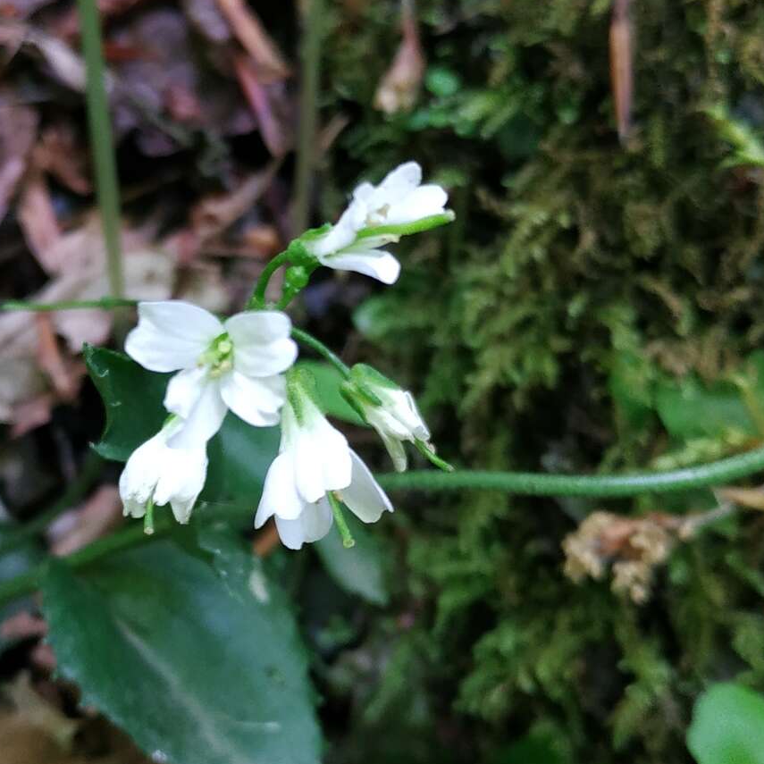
For the flower cluster, the width is 2.3cm.
The z-distance from the camera to the flower cluster is 7.7cm.
